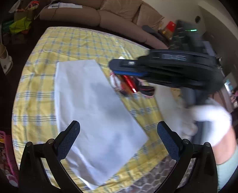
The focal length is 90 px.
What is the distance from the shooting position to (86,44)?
0.852 feet

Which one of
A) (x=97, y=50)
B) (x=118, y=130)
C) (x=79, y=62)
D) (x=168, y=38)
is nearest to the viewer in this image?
(x=118, y=130)

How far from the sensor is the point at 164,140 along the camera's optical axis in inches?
3.34

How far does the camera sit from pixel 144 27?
1085mm

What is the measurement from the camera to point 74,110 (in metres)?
0.15

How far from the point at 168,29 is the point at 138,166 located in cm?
248.8

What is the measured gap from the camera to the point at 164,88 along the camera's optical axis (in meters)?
0.32

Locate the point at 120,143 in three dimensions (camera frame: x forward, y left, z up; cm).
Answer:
(16.2, -0.3, -9.1)

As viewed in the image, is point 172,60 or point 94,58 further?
point 94,58

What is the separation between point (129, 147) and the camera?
165mm

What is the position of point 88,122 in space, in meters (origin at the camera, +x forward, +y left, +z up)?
(0.153, 0.053, -0.046)

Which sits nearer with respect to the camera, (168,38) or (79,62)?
(79,62)

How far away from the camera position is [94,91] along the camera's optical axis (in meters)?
0.19

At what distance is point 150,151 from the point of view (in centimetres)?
18.3

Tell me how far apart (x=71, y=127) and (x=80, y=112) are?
0.223 feet

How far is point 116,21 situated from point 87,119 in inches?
39.03

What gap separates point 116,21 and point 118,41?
62.5cm
